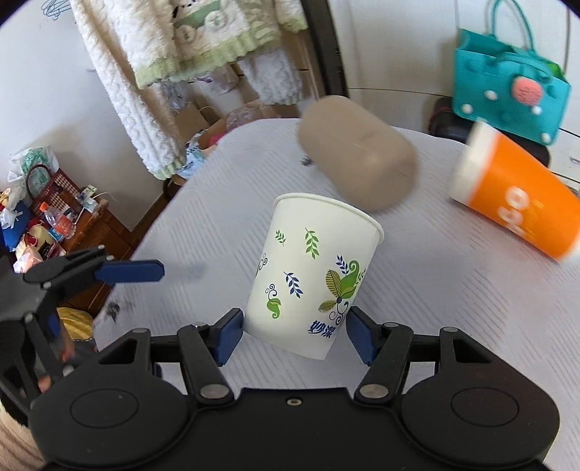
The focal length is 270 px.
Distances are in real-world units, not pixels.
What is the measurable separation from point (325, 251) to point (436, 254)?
0.134 meters

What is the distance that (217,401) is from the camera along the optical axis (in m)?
0.053

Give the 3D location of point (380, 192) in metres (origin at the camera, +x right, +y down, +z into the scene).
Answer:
(0.071, -0.048, 0.204)

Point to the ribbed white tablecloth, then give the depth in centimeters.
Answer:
(435,308), 17.8 centimeters

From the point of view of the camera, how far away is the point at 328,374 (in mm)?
175

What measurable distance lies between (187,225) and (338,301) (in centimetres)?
22.7

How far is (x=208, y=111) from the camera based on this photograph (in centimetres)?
120.7

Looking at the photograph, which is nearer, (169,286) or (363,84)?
(169,286)

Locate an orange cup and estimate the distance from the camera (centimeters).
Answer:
[514, 207], 15.1 centimeters

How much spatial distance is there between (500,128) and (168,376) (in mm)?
780

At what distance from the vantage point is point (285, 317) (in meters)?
0.115

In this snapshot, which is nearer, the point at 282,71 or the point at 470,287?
the point at 470,287

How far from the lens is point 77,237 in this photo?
71.8cm

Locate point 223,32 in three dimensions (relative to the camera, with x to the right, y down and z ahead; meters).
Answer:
(-0.148, -0.470, 0.418)

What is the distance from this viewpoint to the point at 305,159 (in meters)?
0.299

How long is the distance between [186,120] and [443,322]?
1297 millimetres

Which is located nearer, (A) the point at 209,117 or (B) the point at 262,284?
(B) the point at 262,284

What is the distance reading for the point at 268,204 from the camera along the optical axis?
0.905ft

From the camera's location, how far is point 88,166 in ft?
3.128

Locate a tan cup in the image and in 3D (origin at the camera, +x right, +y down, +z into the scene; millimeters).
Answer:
(359, 167), at (51, -65, 194)
